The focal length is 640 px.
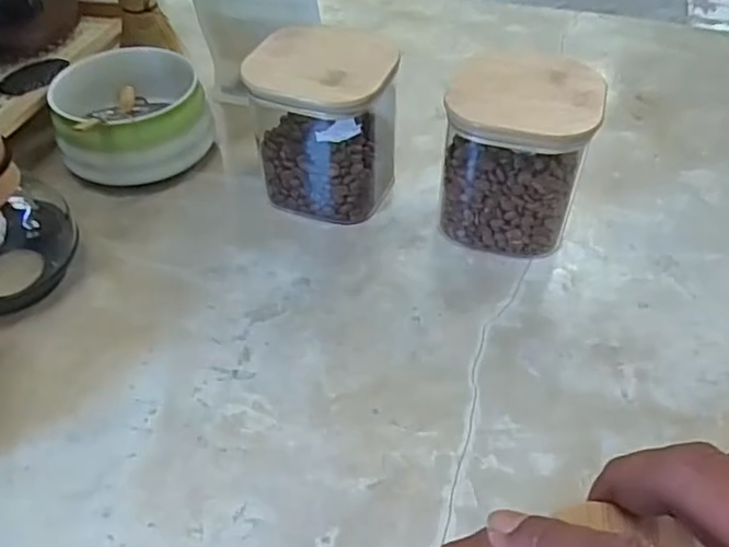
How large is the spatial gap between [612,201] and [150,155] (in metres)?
0.373

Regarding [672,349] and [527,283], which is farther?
[527,283]

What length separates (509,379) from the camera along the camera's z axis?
15.71 inches

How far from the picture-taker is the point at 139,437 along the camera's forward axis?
1.226 ft

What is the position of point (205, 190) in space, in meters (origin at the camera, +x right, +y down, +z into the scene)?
(-0.132, -0.069, 0.530)

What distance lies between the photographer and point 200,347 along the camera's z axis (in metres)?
0.419

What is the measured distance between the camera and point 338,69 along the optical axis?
441mm

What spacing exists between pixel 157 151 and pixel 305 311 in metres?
0.192

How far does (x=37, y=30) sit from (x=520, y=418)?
553 mm

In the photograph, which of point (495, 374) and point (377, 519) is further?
point (495, 374)

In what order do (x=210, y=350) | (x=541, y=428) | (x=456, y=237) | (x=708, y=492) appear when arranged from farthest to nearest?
(x=456, y=237) → (x=210, y=350) → (x=541, y=428) → (x=708, y=492)

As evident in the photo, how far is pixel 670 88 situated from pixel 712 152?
113 millimetres

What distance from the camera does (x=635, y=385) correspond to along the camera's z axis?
0.396m

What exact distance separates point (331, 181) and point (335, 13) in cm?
38.3

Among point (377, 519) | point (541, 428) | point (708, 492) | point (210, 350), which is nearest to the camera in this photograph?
point (708, 492)

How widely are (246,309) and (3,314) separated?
16.2cm

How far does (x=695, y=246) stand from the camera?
481mm

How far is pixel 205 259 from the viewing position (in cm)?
47.6

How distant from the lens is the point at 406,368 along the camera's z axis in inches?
15.96

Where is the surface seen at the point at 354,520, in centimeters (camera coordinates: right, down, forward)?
(-0.6, 13.1, 33.9)

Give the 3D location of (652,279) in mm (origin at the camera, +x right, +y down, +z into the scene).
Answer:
(207, 4, 457)

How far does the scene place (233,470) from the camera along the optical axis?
1.178 feet

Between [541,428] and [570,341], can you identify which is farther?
[570,341]
